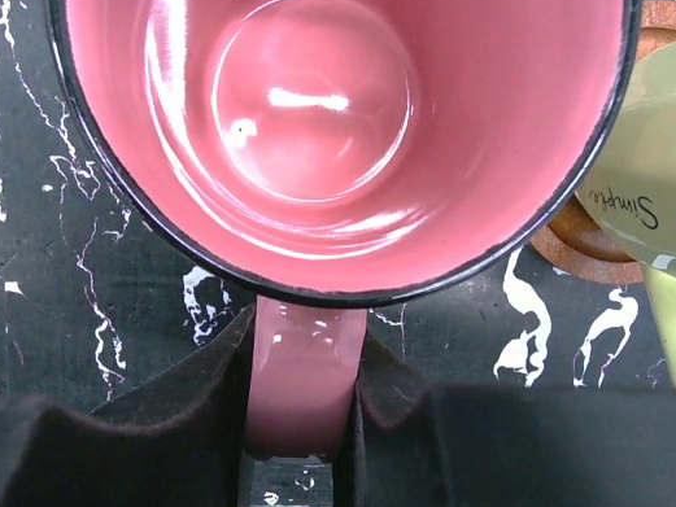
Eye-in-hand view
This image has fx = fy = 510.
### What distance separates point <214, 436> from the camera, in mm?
76 mm

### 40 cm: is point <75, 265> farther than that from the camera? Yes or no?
no

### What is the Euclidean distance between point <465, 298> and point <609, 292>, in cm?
6.5 cm

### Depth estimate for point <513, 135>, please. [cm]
9.1 cm

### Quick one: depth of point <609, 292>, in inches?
8.9 in

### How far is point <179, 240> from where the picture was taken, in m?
0.072 m

